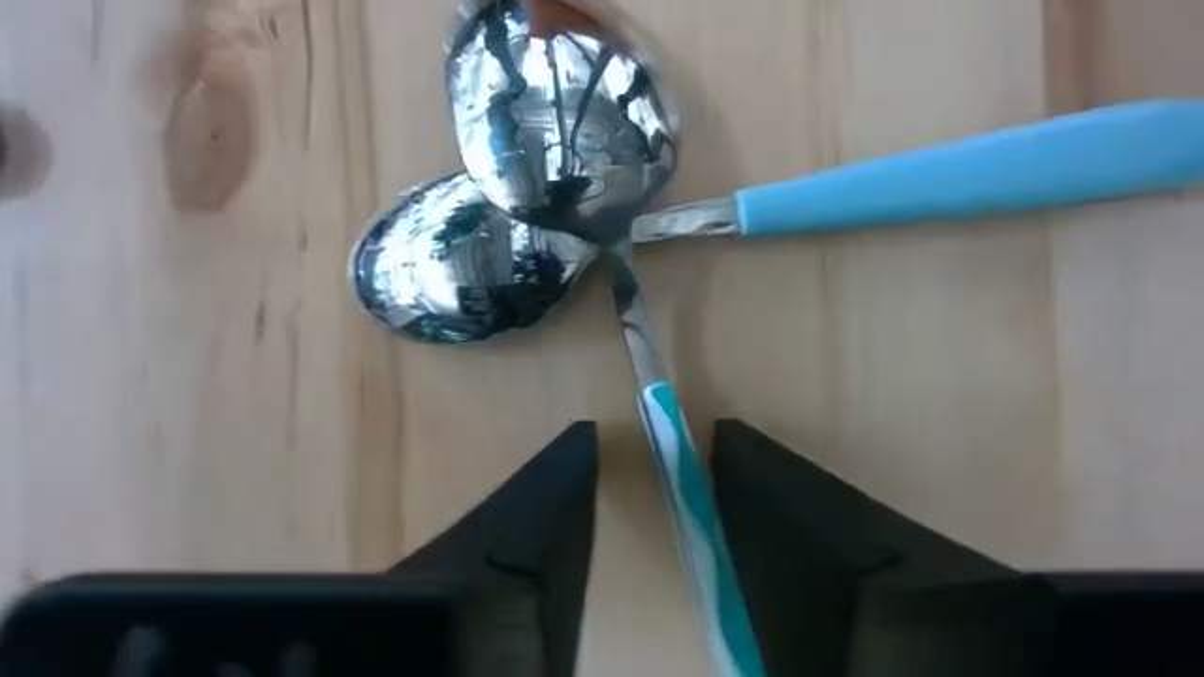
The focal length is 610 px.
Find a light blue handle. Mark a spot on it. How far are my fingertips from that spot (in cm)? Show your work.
Where the fingertips would meet: at (662, 450), depth ≈ 11.0 cm
Light blue handle: at (1118, 151), depth ≈ 9.5 cm
Ahead = object depth - fingertip depth = 9.5 - 11.0 = -1.5 cm
Right of the fingertips ≈ 7.0 cm
Down from the fingertips ≈ -4.9 cm
Straight-line distance = sqrt(ahead^2 + right^2 + down^2) = sqrt((-1.5)^2 + 7.0^2 + (-4.9)^2) = 8.7 cm
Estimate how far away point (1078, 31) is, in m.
0.11
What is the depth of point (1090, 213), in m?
0.10
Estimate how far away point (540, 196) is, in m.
0.09
